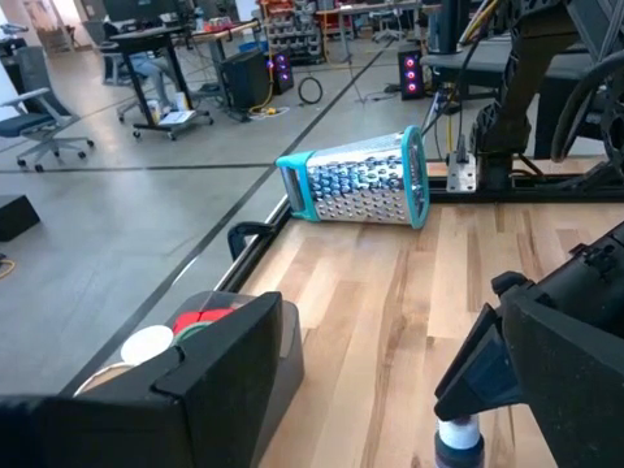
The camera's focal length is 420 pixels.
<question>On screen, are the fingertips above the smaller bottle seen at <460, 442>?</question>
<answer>Yes.</answer>
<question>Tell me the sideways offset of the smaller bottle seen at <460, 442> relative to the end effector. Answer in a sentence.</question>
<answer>The arm's lateral step to align the jaws with the smaller bottle seen at <460, 442> is 6.1 cm right.</answer>
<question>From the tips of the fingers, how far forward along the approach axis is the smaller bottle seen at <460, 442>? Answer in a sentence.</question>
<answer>The remaining forward travel before the fingers are even with the smaller bottle seen at <460, 442> is 12.5 cm.</answer>
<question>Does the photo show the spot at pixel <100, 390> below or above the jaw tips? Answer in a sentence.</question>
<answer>In the photo, the spot at pixel <100, 390> is below the jaw tips.</answer>
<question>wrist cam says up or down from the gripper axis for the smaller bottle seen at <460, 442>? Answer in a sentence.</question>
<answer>To point straight at the smaller bottle seen at <460, 442>, the robot's hand shifts in its camera picture down.</answer>
